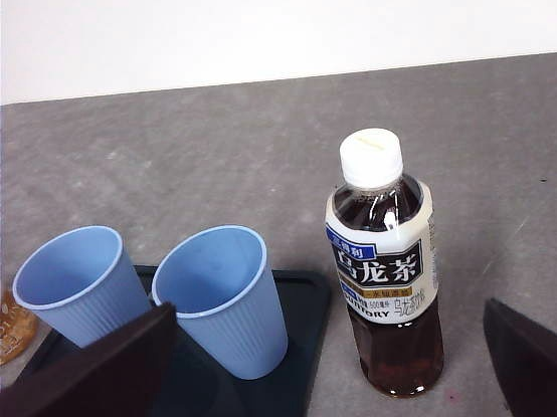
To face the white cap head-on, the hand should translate 2 cm right and 2 cm up.
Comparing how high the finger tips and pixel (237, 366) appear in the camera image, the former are higher.
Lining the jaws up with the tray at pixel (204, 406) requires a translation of 10 cm left and 20 cm down.
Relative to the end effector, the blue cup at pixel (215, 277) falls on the left.
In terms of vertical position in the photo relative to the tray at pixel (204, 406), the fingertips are further up.
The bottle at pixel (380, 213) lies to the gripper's right.
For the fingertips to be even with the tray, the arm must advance 17 cm.
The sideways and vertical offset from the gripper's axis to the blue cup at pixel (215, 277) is 9 cm left and 11 cm down.
